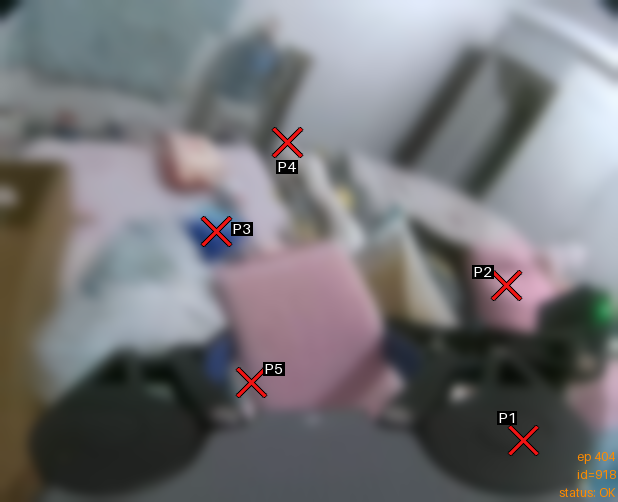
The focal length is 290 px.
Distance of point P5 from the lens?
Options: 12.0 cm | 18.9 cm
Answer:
12.0 cm
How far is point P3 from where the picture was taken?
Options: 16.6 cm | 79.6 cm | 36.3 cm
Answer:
36.3 cm
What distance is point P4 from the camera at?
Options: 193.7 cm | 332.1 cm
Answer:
193.7 cm
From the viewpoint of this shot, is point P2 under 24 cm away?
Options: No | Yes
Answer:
No
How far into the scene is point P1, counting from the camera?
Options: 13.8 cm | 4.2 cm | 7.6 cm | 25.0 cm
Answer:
4.2 cm
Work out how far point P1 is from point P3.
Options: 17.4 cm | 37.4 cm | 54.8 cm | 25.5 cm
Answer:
37.4 cm
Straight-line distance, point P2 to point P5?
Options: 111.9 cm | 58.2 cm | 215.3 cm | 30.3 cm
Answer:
58.2 cm
